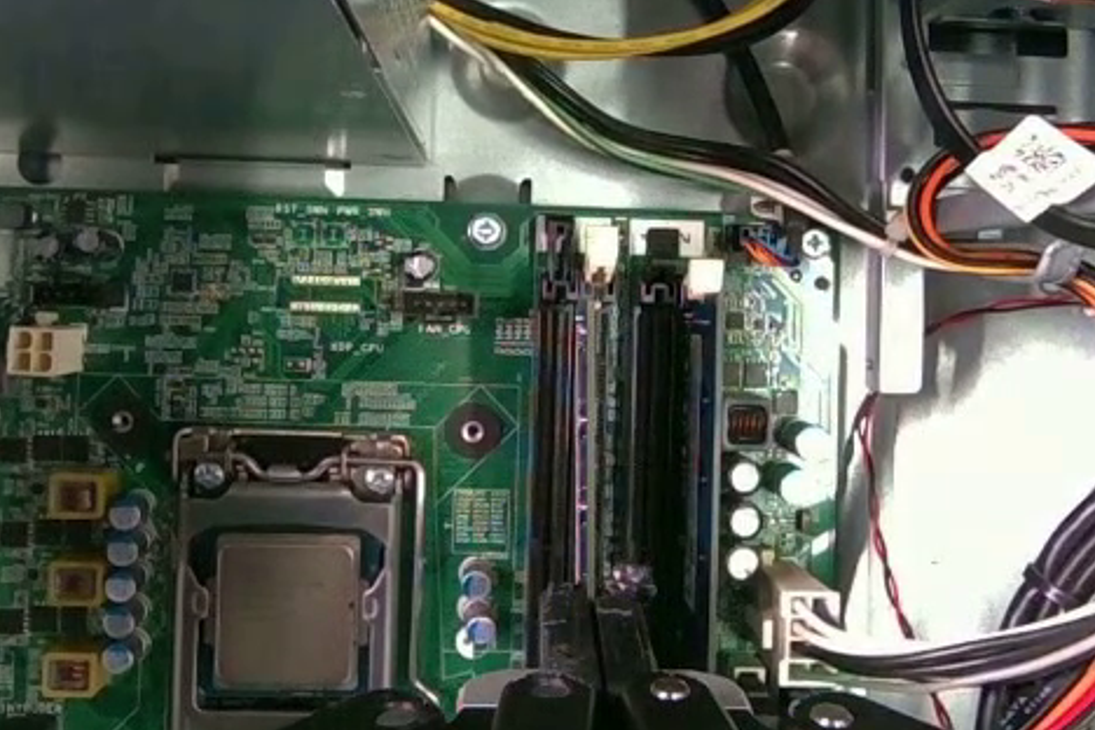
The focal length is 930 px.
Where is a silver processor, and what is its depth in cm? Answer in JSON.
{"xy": [286, 604], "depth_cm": 19.3}
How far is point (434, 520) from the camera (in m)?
0.201
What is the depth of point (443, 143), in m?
0.213
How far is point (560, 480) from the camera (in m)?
0.190
